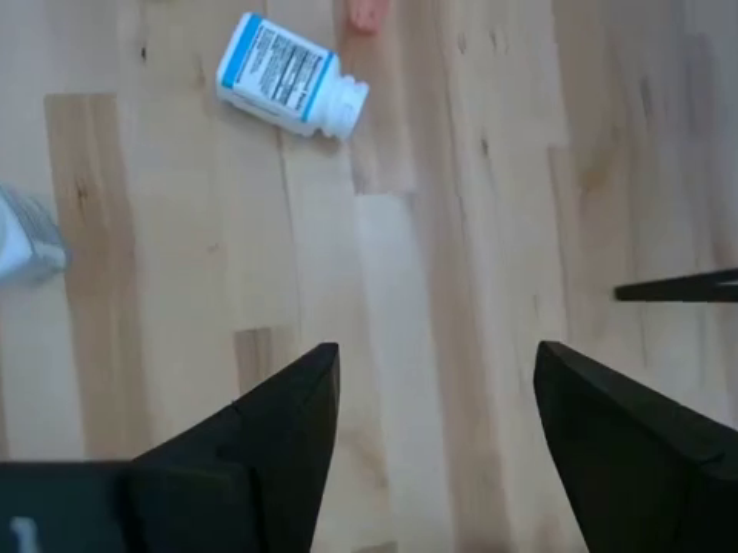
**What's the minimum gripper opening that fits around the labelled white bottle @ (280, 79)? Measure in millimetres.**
51mm

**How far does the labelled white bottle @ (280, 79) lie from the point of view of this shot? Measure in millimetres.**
287mm

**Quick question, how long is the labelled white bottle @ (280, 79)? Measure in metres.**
0.082m

